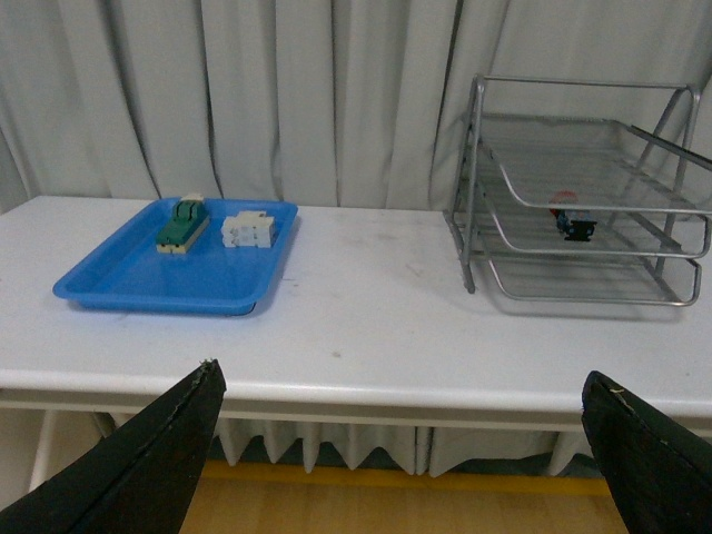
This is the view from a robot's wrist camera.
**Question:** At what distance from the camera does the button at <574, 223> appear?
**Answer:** Approx. 60.8 centimeters.

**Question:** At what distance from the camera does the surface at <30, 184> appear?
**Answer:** Approx. 84.0 centimeters.

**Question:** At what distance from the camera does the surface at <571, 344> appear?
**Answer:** Approx. 51.7 centimeters.

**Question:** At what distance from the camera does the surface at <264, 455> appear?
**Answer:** Approx. 122.3 centimeters.

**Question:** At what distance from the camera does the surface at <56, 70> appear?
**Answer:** Approx. 71.5 centimeters.

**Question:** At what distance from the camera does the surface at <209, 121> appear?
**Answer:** Approx. 75.3 centimeters.

